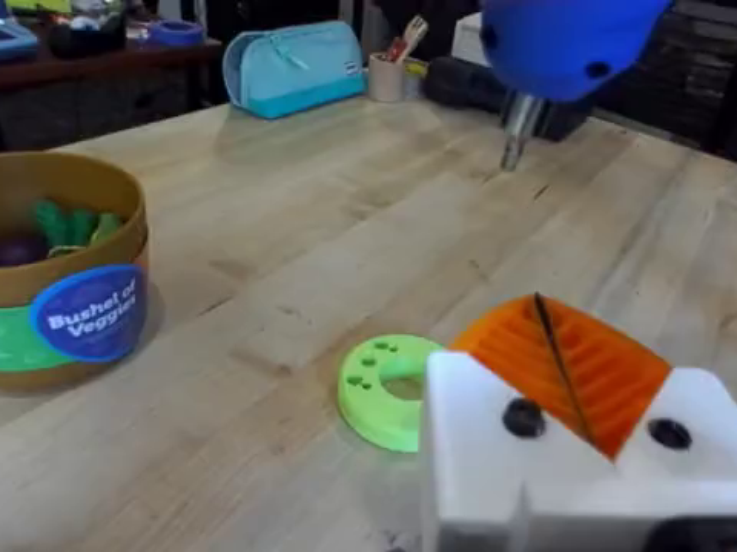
The depth of the light blue pouch near x=295, y=69 exceeds that of the bucket near x=6, y=331 by 42 cm.
The point at x=518, y=396 lies at roughly 9 cm from the camera.
The depth at the point at x=613, y=404 is 9 cm.
Looking through the camera, the point at x=541, y=400 is about 9 cm away.
